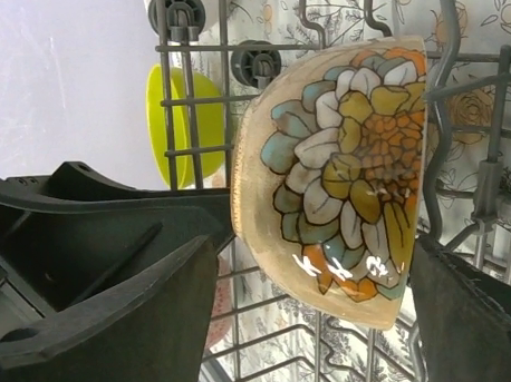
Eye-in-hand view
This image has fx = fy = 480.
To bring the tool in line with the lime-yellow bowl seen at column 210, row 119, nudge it left.
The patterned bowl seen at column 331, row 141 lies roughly 3.2 centimeters from the fingertips.
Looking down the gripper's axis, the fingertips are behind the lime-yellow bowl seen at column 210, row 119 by 21.6 centimeters.
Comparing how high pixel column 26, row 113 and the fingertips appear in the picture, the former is higher.
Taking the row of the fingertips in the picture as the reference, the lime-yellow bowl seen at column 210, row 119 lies above it.
